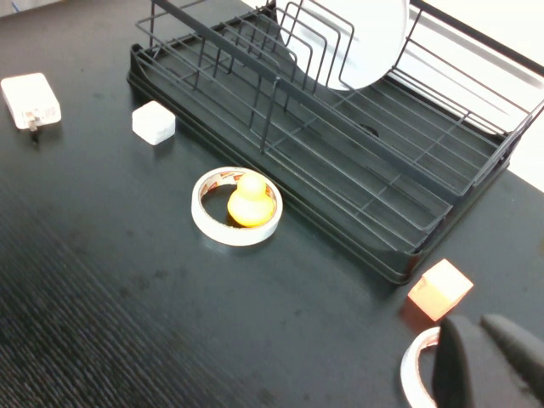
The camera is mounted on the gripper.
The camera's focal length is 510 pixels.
the spot at (19, 62) z-depth - 63 centimetres
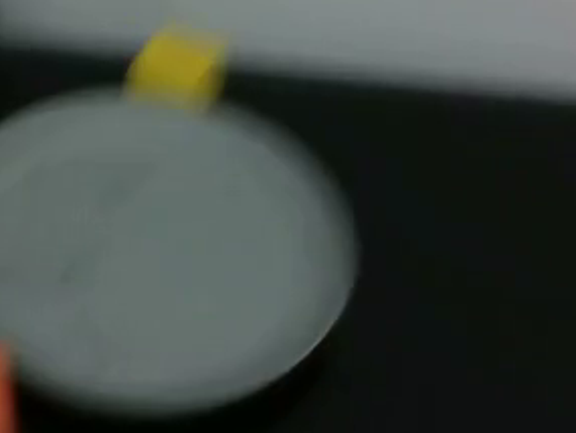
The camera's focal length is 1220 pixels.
the plate at (142, 253) z-depth - 60 centimetres
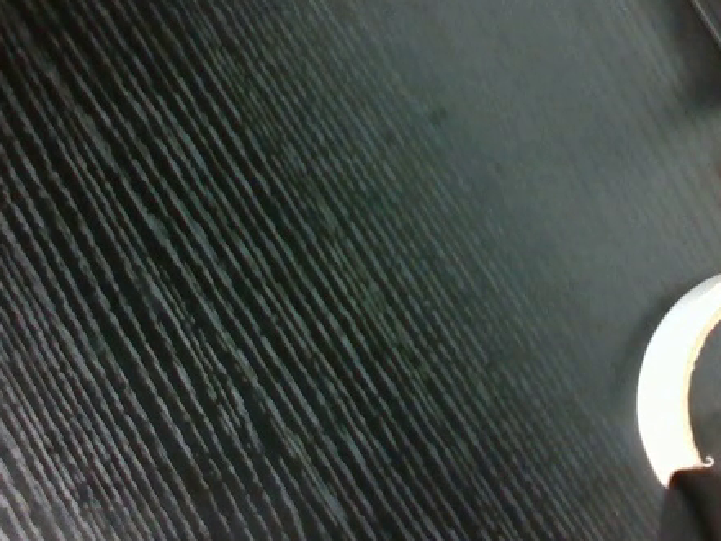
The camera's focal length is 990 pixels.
the spot at (672, 430) z-depth - 33 centimetres
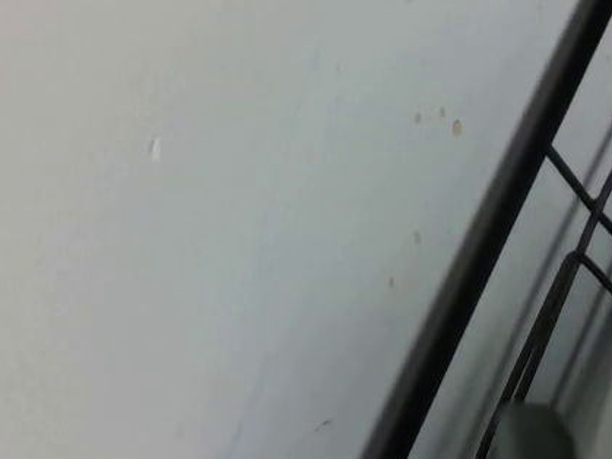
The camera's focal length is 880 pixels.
the spot at (275, 307) z-depth - 30 centimetres
